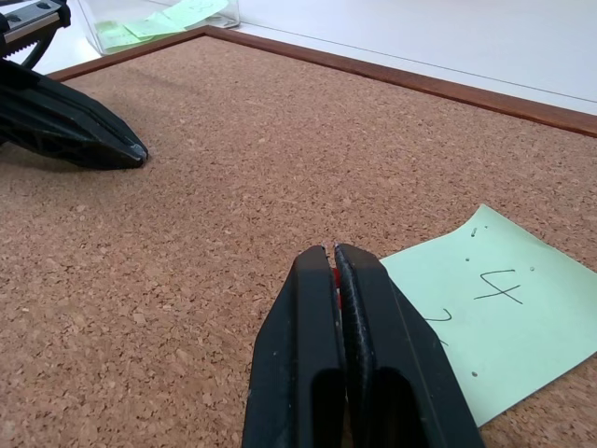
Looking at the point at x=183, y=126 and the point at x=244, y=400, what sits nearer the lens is the point at x=244, y=400.
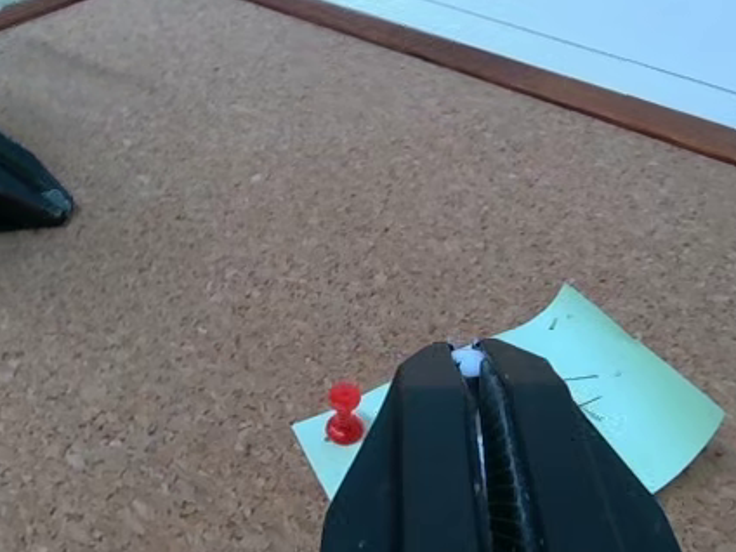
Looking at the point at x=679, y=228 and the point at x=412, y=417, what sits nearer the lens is the point at x=412, y=417.
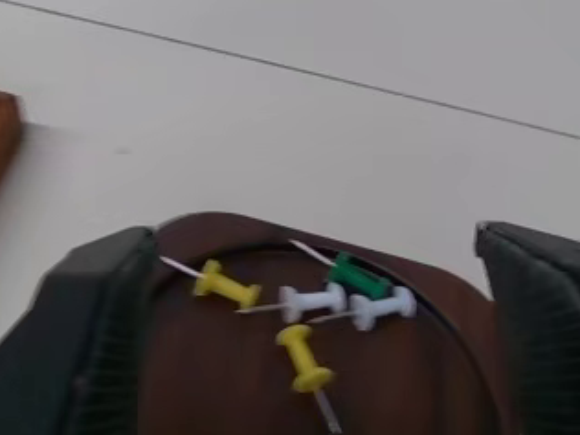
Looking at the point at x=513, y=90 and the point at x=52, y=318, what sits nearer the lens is the point at x=52, y=318.
